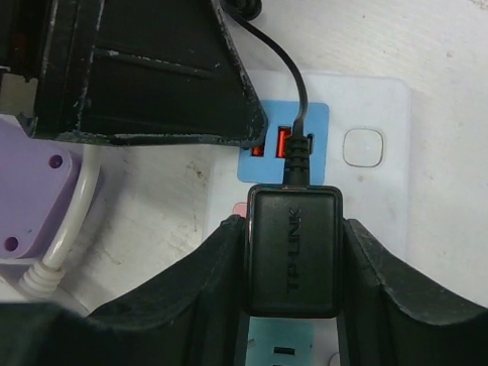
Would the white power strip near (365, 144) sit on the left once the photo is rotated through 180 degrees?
yes
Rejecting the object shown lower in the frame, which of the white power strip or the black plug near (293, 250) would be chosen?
the white power strip
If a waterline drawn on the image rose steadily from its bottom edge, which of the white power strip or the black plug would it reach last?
the white power strip
